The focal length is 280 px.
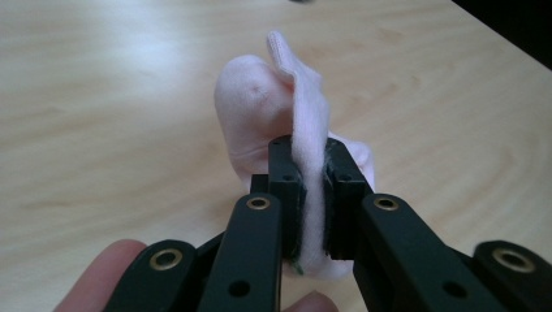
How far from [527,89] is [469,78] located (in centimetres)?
7.8

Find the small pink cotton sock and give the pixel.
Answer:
(287, 122)

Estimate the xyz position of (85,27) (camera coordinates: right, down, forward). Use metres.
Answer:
(-0.146, -0.098, 0.215)

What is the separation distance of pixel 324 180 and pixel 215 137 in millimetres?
111

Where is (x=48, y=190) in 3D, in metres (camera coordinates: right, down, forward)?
(-0.115, 0.017, 0.142)

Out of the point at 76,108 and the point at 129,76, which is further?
the point at 129,76

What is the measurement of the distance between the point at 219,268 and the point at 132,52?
8.30 inches

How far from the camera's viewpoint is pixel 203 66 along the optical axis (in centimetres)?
21.9

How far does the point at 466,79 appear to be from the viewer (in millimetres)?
295

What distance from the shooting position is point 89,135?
0.164m

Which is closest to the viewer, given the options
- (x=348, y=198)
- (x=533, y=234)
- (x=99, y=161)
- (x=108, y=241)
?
(x=348, y=198)

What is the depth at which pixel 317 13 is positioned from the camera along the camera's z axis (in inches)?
12.04

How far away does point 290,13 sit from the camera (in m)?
0.293

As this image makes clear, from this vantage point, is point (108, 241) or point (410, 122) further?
point (410, 122)

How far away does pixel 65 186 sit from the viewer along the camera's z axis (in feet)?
0.476

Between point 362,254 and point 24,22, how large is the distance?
27.2cm

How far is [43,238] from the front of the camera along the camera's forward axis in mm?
130

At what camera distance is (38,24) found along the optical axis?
206 millimetres
